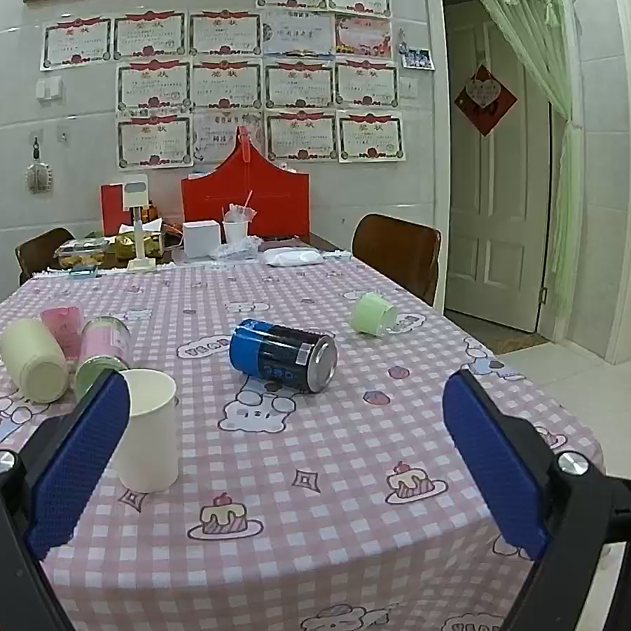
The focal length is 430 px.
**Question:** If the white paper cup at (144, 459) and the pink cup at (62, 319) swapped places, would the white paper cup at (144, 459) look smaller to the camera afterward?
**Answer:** Yes

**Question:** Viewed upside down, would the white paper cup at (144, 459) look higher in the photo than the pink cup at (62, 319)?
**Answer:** Yes

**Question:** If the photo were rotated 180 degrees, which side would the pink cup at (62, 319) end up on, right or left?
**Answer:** Right

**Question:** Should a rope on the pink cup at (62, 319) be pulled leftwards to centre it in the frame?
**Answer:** No

